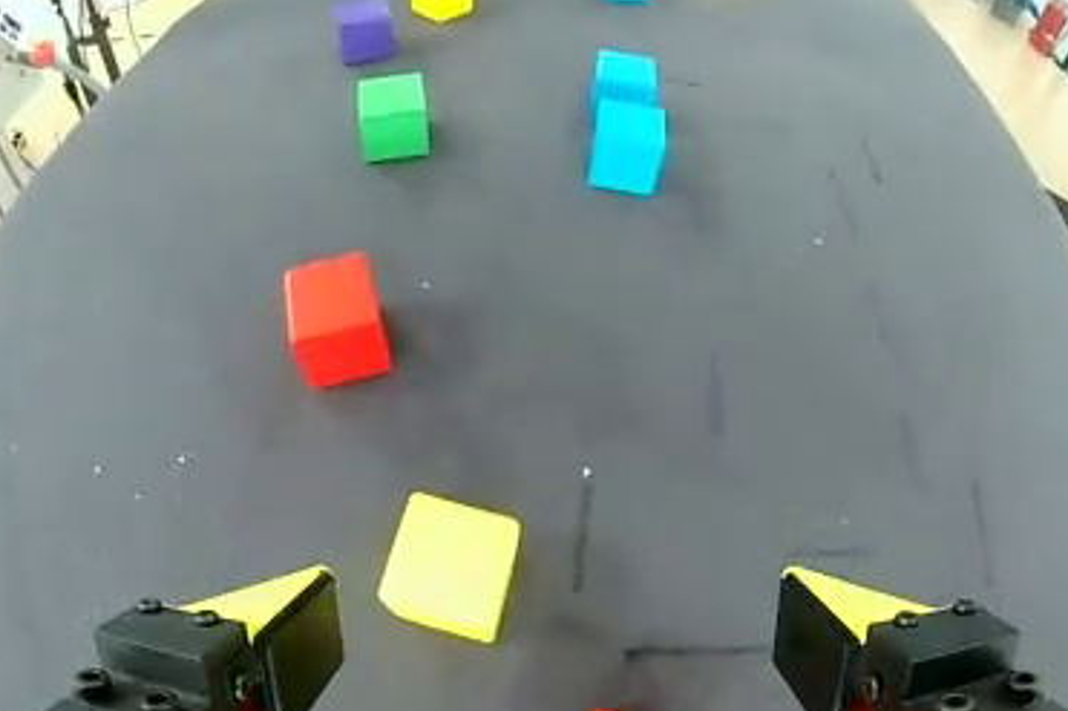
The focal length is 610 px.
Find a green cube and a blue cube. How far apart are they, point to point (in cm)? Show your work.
Green cube: pixel (392, 105), depth: about 24.2 cm
Blue cube: pixel (628, 128), depth: about 24.9 cm
Offset across the image: about 10.4 cm
Depth offset = 24.9 - 24.2 = 0.7 cm
Straight-line distance = sqrt(offset across the image^2 + depth offset^2) = sqrt(10.4^2 + 0.7^2) = 10.4 cm
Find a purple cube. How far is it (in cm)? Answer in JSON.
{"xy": [367, 24], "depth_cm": 28.9}
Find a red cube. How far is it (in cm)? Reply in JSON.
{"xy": [335, 312], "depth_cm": 18.0}
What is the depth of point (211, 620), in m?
0.07
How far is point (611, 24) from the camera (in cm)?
36.4
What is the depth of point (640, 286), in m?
0.24
